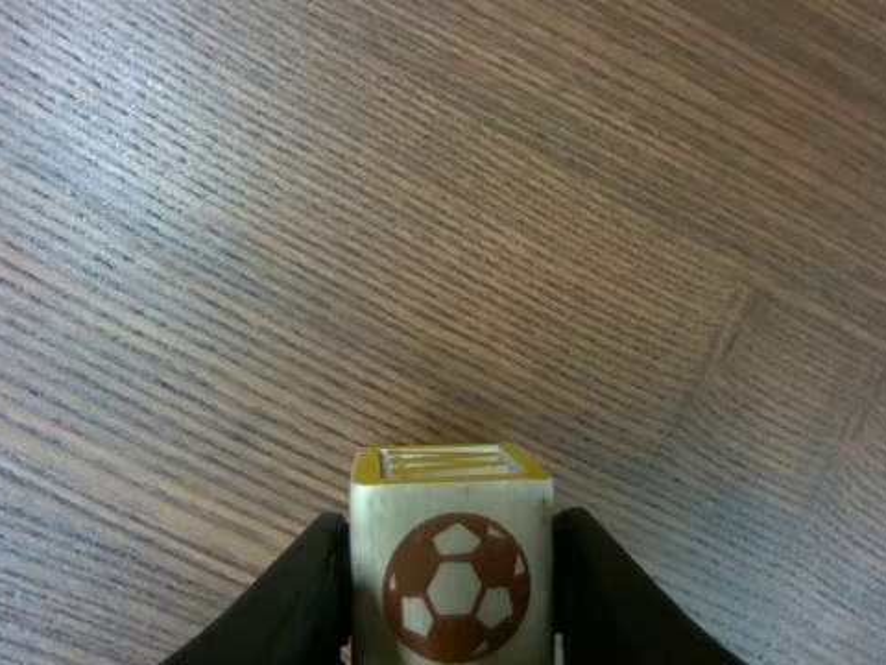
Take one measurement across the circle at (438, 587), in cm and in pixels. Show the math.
Real size ~ 1.9 cm
Edge pixels: (384, 587), (530, 587)
Size in pixels = 530 - 384 = 146 px
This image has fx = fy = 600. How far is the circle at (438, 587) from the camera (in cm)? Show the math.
Depth = focal length * real size / size in pixels = 600 * 1.9 / 146 = 7.8 cm
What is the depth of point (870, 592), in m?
0.131
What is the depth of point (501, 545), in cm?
7.7
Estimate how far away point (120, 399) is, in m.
0.109
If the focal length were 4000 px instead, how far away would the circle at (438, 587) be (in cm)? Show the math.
Depth = focal length * real size / size in pixels = 4000 * 1.9 / 146 = 52.1 cm
